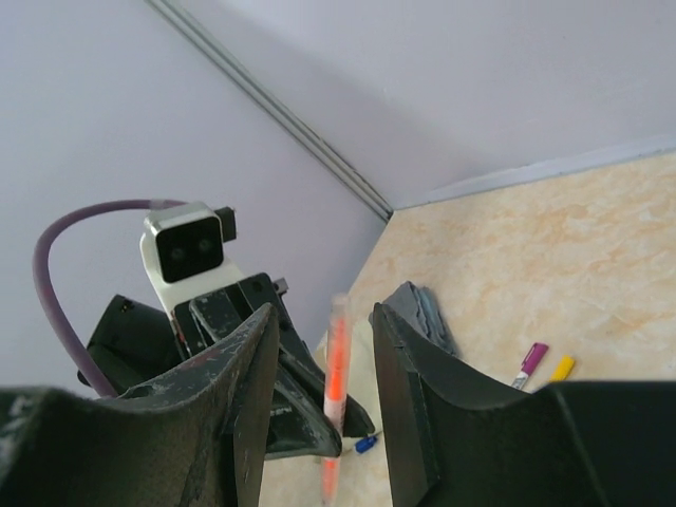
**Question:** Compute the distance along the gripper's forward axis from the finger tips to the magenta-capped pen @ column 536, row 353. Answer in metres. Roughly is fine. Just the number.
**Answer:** 0.14

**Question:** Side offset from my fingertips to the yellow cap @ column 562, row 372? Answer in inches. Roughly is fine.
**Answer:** 10 to the right

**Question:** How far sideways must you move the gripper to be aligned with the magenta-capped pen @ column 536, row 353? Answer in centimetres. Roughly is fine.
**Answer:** 23 to the right

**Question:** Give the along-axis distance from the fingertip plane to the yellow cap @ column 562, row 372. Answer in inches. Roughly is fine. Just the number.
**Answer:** 4

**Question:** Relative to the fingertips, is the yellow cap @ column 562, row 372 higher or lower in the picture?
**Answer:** lower

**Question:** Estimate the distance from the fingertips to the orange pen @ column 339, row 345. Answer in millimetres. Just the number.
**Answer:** 25

